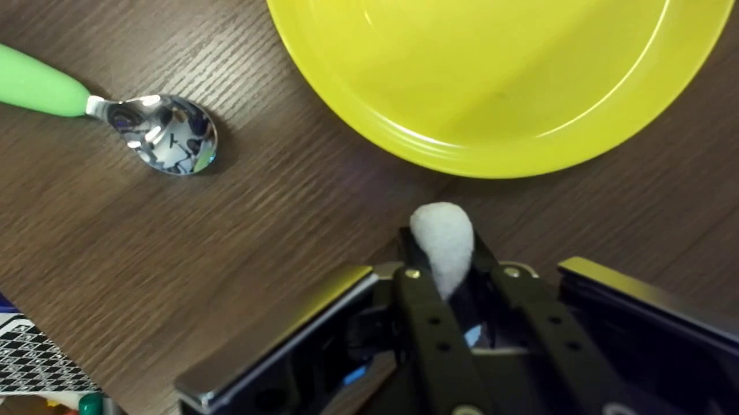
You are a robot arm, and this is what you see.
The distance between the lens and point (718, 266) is 191mm.
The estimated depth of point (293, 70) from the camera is 170mm.
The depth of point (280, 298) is 182mm.
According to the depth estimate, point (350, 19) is 166mm from the camera.
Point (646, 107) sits 164mm from the camera.
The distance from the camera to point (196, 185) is 174mm.
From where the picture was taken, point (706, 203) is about 187mm away.
